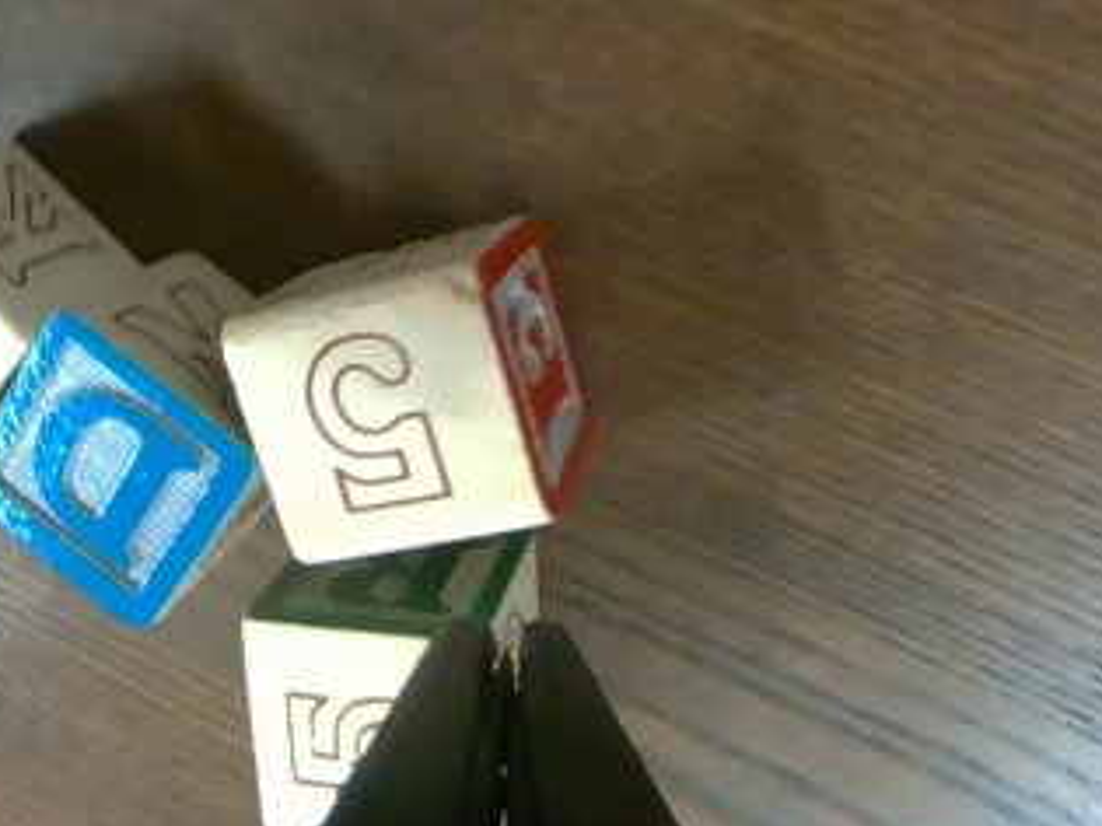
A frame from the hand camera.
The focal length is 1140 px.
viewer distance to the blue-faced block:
13 cm
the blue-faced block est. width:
3 cm
